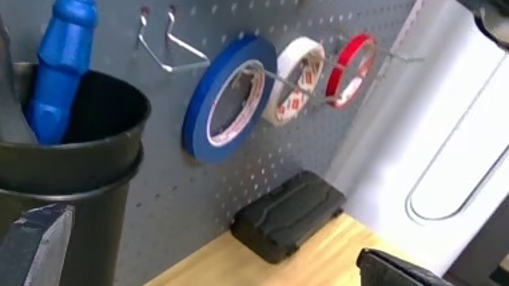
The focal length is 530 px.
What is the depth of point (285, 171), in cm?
72.6
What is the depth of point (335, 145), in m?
0.85
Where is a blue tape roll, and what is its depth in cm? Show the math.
Pixel: (253, 54)
Opposite edges: (200, 159), (260, 38)
Size in pixels = √((260 - 200)² + (159 - 38)²) = 135 px
Real size ≈ 11.1 cm
Distance from the camera = focal length · real size / size in pixels = 530 · 11.1 / 135 = 43.6 cm
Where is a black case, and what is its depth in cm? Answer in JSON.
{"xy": [286, 217], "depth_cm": 68.6}
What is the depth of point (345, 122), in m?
0.81
